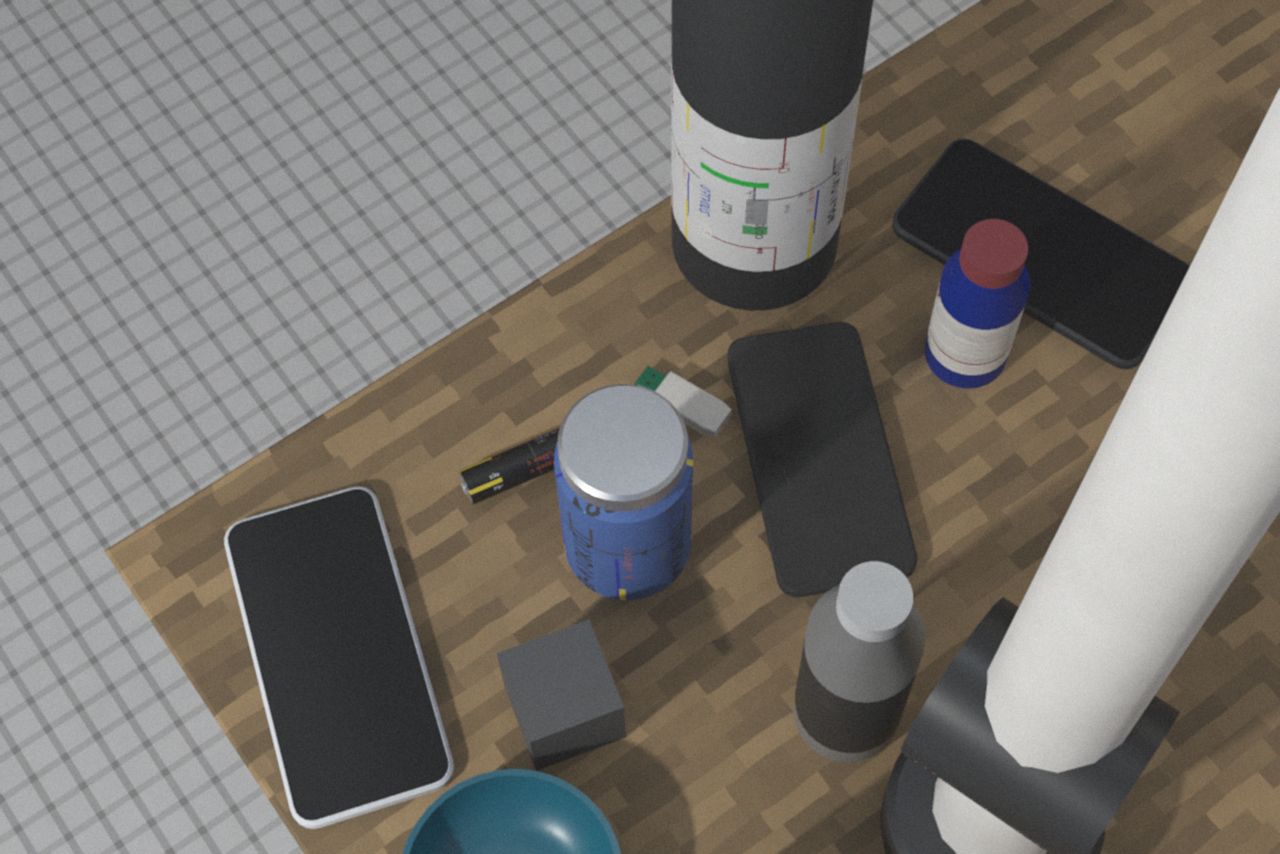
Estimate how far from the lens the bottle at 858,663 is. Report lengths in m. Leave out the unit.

0.815

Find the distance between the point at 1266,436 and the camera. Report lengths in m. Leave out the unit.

0.541

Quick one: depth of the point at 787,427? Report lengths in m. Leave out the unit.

0.985

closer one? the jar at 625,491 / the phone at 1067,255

jar

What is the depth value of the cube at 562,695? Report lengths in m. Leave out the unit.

0.886

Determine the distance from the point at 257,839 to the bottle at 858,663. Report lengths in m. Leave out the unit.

1.156

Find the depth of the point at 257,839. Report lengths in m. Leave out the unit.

1.842

